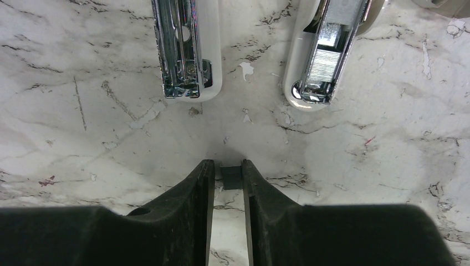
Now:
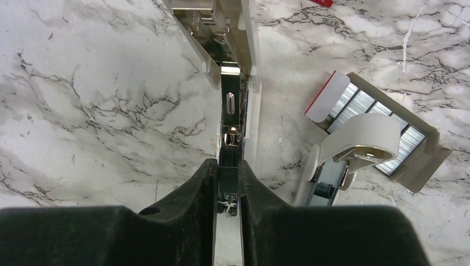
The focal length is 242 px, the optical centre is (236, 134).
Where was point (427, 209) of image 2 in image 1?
out of view
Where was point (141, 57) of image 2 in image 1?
out of view
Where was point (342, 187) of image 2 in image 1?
[363, 26]
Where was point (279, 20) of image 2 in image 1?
out of view
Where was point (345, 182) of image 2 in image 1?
[368, 14]
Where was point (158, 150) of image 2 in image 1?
[58, 23]
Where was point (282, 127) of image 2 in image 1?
out of view
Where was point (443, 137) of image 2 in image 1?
out of view
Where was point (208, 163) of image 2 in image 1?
on the gripper
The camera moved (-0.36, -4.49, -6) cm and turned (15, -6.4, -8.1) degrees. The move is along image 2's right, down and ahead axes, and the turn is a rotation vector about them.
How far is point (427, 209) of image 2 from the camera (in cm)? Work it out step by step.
Match in image 1: out of view, so can't triangulate
Depth by eye ≈ 16.9 cm
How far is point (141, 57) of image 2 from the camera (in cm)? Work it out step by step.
Match in image 1: out of view, so can't triangulate
Depth by eye ≈ 18.4 cm
